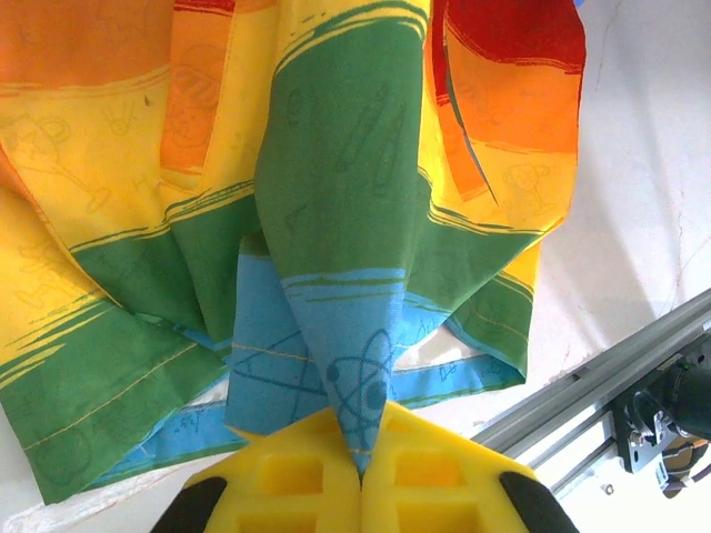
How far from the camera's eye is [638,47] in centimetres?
39.8

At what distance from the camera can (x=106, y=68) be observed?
0.537ft

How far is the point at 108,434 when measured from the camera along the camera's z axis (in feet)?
0.565

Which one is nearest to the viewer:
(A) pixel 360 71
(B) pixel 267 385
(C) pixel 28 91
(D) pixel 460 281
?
(A) pixel 360 71

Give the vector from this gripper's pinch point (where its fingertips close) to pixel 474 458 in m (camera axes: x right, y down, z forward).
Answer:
(0.017, -0.005, -0.025)

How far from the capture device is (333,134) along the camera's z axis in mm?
80

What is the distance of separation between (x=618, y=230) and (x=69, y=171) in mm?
400

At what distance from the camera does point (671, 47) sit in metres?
0.433

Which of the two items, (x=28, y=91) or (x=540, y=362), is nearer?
(x=28, y=91)

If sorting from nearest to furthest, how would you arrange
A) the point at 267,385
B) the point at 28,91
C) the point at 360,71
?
the point at 360,71 → the point at 267,385 → the point at 28,91

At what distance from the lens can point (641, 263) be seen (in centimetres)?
40.1

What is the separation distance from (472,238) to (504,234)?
2.3 centimetres

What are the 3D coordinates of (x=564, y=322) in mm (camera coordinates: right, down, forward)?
(162, 44, 338)

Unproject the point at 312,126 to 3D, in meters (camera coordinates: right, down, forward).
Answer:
(-0.008, -0.027, 0.083)

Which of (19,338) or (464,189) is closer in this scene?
(19,338)

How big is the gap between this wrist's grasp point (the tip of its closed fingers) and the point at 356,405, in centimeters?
2.6

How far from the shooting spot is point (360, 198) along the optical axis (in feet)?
0.251

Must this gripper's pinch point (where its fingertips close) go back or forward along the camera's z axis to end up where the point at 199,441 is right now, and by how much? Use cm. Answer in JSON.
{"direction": "forward", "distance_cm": 10.3}

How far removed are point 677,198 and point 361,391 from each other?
1.640 feet

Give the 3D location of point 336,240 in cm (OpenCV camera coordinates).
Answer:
(-0.4, -0.4, 7.7)

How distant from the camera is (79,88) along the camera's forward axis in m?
0.162

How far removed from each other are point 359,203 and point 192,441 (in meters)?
0.166

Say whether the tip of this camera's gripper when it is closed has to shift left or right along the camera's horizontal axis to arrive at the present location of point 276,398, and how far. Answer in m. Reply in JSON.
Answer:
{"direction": "left", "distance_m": 0.020}

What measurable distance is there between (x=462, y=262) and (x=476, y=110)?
0.094 m

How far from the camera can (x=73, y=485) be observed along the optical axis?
16.5 cm
